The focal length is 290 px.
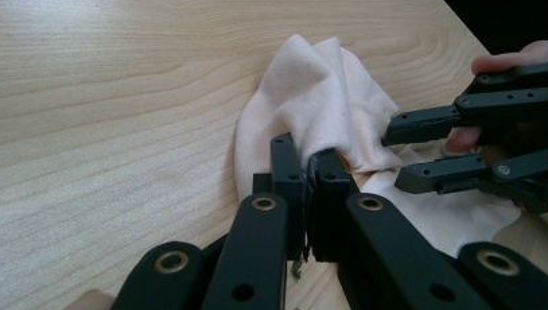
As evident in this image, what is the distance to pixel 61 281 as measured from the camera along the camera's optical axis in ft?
0.27

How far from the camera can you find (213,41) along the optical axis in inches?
6.33

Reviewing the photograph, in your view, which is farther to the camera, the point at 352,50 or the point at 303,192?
the point at 352,50

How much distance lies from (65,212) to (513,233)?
281 millimetres

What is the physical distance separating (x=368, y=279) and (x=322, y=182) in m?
0.03

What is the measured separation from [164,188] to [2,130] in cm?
5.4

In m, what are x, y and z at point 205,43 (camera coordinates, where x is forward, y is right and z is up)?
(0.157, -0.037, 0.060)

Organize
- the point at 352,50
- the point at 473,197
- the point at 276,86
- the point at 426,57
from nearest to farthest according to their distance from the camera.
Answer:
1. the point at 276,86
2. the point at 473,197
3. the point at 352,50
4. the point at 426,57

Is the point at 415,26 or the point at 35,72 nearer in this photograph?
the point at 35,72

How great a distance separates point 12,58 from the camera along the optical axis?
0.10m

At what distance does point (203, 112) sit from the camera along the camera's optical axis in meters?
0.14

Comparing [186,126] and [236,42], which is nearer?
[186,126]

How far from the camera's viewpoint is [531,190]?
0.15m

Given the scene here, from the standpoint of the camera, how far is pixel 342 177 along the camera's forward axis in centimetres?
8.0

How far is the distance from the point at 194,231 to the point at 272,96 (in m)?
0.08

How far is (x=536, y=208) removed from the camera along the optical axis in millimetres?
151

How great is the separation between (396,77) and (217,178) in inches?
7.73

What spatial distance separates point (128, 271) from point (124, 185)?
0.03 metres

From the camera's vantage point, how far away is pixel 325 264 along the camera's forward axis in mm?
125

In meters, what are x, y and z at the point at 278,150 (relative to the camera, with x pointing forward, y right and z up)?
(0.096, 0.001, 0.002)

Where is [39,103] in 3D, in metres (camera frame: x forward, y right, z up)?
(0.102, -0.083, 0.018)

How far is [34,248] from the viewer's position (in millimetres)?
83

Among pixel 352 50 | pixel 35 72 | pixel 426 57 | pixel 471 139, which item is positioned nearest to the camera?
pixel 35 72
